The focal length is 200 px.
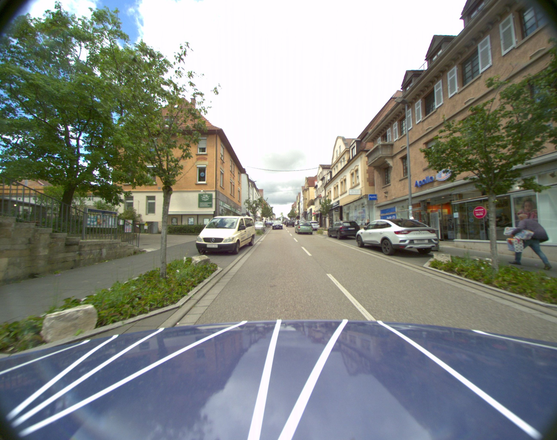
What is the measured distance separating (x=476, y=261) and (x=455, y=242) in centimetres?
323

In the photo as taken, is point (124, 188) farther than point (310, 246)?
Yes

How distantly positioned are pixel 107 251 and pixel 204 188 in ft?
46.5

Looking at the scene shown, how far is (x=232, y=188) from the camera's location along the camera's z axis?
90.3 ft

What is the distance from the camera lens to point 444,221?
14.6 m

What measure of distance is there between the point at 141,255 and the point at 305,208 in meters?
55.0

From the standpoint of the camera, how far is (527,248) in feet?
19.0

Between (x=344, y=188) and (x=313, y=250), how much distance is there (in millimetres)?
19139

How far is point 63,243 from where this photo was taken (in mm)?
5855

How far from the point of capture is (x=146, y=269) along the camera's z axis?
6647mm

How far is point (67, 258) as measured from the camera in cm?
596

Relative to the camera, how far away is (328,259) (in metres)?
8.34

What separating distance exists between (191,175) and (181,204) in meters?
3.23

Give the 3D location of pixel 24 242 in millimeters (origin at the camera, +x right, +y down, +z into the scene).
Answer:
(-6437, 512, 4933)

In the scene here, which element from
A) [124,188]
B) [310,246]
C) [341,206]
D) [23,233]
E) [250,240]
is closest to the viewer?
[23,233]

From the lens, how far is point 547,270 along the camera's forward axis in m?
5.45

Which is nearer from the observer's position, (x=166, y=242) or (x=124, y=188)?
(x=166, y=242)

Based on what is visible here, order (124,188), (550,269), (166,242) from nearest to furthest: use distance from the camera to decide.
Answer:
(550,269) < (166,242) < (124,188)

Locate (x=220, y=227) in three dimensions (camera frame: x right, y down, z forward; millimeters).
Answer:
(-3294, 299, 10826)

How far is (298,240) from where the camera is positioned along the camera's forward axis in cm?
1669

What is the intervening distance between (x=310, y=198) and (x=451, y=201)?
49.3 meters

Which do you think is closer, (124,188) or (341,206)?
(124,188)

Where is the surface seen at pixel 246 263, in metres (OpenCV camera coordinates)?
(-1.32, 1.66, 7.88)
